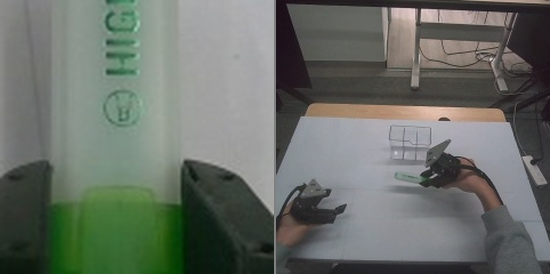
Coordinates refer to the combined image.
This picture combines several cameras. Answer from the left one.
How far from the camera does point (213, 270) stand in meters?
0.08

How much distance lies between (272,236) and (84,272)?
27 mm

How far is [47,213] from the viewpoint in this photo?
0.268 ft

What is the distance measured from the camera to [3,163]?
0.15 meters

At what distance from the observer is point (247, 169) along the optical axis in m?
0.16

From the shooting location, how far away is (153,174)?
3.42 inches

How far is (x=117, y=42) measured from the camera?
0.300 feet

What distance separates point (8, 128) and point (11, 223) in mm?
83

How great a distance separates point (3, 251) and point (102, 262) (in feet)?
0.06

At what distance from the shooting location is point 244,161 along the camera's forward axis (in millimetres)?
164

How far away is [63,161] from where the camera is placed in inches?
3.42

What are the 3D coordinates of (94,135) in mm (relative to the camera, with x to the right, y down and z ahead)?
(-7, 0, 87)

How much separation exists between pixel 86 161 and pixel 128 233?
13 millimetres

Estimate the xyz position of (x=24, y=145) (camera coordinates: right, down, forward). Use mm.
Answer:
(-32, 3, 155)
